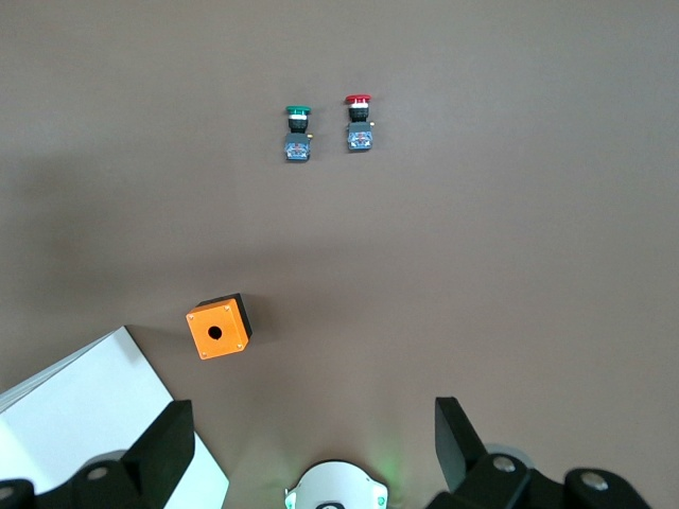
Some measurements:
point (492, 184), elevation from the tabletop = 0 centimeters
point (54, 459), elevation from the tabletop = 26 centimeters
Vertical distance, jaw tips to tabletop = 51 centimeters
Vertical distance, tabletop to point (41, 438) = 25 centimeters
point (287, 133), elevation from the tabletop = 3 centimeters
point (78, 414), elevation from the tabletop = 19 centimeters
